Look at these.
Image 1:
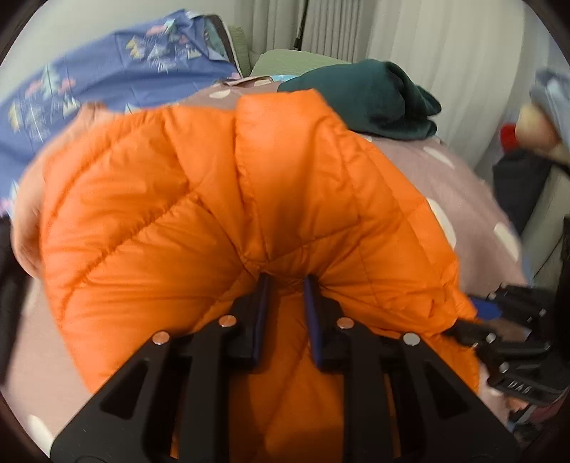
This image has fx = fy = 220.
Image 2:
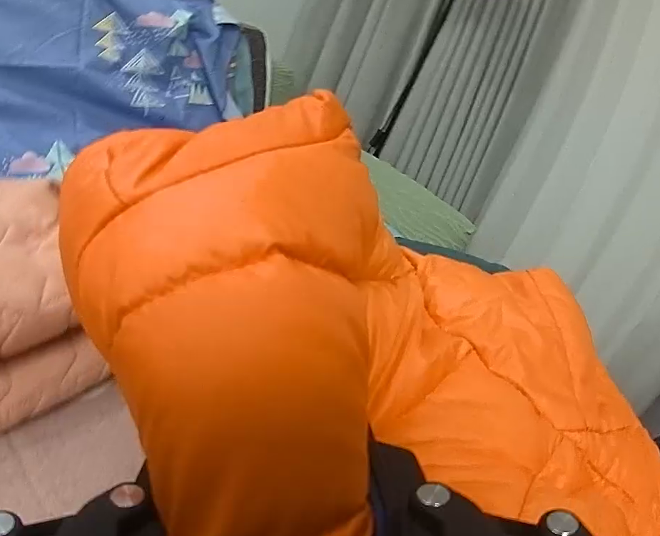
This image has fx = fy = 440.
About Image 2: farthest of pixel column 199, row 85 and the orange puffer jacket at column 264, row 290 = pixel column 199, row 85
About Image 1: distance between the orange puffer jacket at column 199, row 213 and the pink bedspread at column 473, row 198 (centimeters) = 34.3
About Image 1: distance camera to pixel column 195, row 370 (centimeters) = 5.0
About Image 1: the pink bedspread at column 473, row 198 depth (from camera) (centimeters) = 23.0
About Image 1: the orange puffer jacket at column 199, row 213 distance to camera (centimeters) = 10.7
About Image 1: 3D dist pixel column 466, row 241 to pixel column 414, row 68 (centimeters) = 89.0
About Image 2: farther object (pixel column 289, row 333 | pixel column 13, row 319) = pixel column 13, row 319
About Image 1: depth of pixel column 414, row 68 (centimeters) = 62.3
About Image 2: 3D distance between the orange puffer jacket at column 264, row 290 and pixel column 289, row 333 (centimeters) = 0.8
